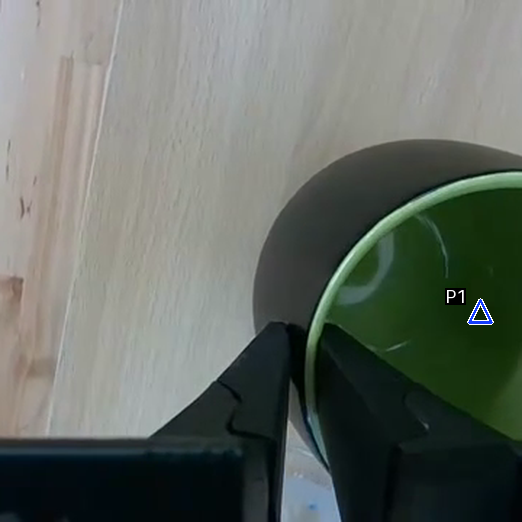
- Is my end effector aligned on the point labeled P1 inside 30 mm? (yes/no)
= No.
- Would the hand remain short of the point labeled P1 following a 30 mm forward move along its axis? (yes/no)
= Yes.
